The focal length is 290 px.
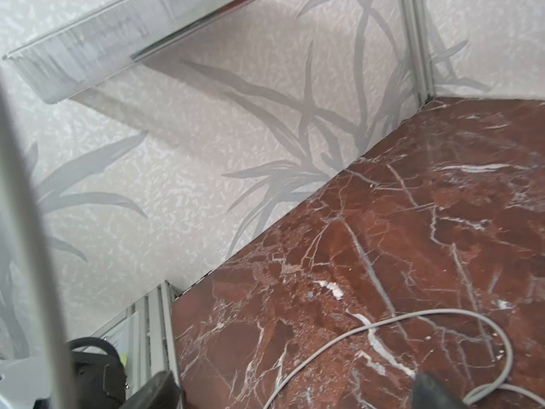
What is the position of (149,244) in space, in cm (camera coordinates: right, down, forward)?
(-23.9, 7.6, 57.9)

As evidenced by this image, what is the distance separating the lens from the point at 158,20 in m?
0.476

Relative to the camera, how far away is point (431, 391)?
77 mm

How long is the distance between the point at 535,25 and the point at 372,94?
0.945 ft

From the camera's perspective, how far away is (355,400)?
26.9 centimetres

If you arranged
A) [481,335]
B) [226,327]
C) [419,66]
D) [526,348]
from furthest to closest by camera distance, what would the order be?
1. [419,66]
2. [226,327]
3. [481,335]
4. [526,348]

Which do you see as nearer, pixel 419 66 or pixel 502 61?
pixel 502 61

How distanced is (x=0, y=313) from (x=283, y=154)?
1.895 feet

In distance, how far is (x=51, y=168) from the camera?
19.15 inches

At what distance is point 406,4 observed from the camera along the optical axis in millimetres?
612

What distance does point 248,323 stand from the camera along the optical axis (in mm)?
411

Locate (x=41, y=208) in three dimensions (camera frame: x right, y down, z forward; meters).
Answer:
(-0.376, 0.008, 0.496)

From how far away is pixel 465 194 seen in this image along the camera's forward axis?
15.59 inches

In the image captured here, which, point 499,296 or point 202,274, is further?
point 202,274

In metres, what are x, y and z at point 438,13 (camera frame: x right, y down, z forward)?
(0.341, -0.364, 0.589)

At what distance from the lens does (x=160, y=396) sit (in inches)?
3.30

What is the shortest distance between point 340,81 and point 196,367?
0.574m

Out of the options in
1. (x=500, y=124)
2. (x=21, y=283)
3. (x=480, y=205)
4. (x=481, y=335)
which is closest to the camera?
(x=481, y=335)

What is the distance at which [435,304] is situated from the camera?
301mm

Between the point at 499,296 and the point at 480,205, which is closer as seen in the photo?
the point at 499,296

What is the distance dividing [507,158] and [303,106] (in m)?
0.371

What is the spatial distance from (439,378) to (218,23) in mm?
567

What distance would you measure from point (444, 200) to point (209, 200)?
0.424m
